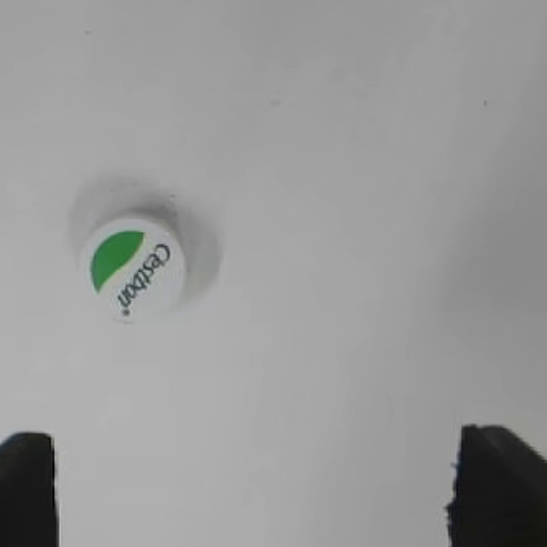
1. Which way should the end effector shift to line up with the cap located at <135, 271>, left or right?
That's left.
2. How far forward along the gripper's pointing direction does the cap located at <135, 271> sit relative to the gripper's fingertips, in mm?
114 mm along the approach axis.
